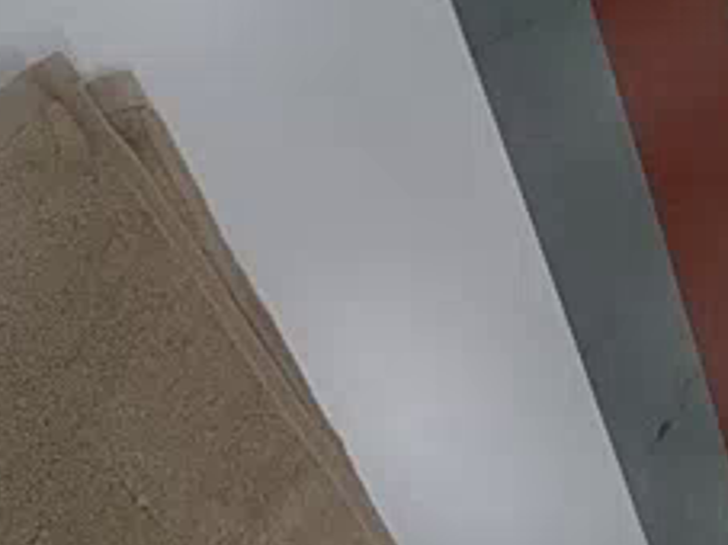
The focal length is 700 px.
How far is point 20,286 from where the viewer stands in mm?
248

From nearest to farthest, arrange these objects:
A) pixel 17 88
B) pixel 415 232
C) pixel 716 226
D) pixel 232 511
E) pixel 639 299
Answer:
pixel 17 88
pixel 232 511
pixel 415 232
pixel 639 299
pixel 716 226

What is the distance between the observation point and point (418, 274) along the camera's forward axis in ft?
1.254

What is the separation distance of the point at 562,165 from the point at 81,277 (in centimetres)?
175.0

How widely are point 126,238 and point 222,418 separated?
9.0cm

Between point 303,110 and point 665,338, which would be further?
point 665,338

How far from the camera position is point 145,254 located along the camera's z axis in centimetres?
28.0

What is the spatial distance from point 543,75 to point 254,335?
1686mm

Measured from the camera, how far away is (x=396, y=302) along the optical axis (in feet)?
1.219

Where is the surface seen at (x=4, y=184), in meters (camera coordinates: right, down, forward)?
(-0.134, -0.033, 0.244)

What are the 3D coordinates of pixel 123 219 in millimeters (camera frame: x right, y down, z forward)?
(-98, -22, 274)

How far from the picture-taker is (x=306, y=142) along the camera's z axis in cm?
33.5

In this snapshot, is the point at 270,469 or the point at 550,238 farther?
the point at 550,238

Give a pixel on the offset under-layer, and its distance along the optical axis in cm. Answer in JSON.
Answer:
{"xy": [136, 133], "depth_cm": 28.0}

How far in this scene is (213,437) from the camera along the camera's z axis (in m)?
0.299

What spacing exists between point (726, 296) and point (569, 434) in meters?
2.248

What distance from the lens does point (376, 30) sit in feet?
1.199

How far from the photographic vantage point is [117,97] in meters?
0.274
